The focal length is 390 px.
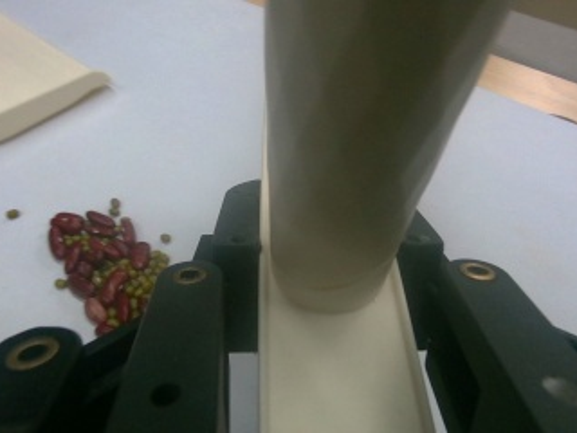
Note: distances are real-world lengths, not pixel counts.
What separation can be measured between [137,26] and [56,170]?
6.46 inches

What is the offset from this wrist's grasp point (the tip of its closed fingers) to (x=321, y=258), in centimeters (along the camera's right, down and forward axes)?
(-0.1, 0.1, -4.1)

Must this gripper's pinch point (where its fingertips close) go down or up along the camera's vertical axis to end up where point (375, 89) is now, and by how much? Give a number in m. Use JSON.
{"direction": "up", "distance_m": 0.022}

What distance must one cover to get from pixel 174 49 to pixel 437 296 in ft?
0.933

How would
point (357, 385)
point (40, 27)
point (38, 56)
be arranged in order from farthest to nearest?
point (40, 27) > point (38, 56) > point (357, 385)

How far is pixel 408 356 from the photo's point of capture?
2.85 inches

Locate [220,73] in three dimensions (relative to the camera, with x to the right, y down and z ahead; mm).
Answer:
(-49, -103, 281)

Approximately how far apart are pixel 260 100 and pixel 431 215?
0.440 ft

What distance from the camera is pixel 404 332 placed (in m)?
0.075

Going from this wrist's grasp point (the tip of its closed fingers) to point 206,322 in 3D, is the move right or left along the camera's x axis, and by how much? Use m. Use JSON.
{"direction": "left", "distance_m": 0.020}

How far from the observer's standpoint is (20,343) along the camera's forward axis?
0.192ft

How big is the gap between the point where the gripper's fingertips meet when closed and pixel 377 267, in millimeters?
39

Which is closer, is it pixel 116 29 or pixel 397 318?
pixel 397 318

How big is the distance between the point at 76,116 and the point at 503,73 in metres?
0.347

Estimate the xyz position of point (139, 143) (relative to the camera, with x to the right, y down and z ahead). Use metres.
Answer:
(-0.088, -0.043, 0.230)

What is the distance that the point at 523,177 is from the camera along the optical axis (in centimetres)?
23.6

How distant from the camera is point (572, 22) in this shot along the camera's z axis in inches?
44.53

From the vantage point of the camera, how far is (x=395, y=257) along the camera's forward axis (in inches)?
3.37

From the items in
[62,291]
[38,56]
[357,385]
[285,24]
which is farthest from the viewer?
[38,56]

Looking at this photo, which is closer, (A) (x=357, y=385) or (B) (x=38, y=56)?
(A) (x=357, y=385)

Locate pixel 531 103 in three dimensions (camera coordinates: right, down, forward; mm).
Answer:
(199, -92, 322)

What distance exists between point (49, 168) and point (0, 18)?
7.12 inches

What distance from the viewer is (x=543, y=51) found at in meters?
1.752

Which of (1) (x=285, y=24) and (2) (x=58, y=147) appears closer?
(1) (x=285, y=24)

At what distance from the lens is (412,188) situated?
62 mm

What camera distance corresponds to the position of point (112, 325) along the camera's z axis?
0.523ft
